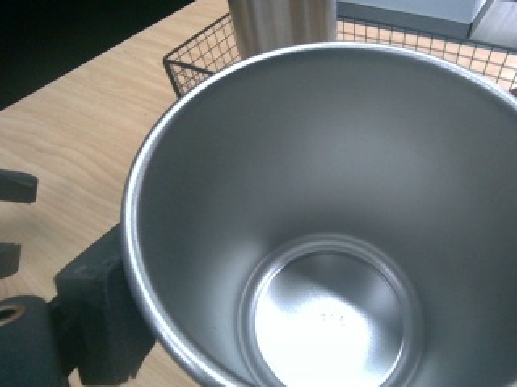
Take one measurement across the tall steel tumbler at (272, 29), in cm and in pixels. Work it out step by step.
Real size ≈ 8.1 cm
Opposite edges: (235, 29), (335, 29)
Apparent size = 335 - 235 = 100 px
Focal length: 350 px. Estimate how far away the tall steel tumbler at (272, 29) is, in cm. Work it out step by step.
Depth = focal length · real size / apparent size = 350 · 8.1 / 100 = 28.4 cm
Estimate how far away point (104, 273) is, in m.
0.061
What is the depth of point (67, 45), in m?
0.837
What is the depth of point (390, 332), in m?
0.109
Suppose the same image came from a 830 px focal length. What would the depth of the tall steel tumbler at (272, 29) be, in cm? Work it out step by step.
Depth = focal length · real size / apparent size = 830 · 8.1 / 100 = 67.2 cm
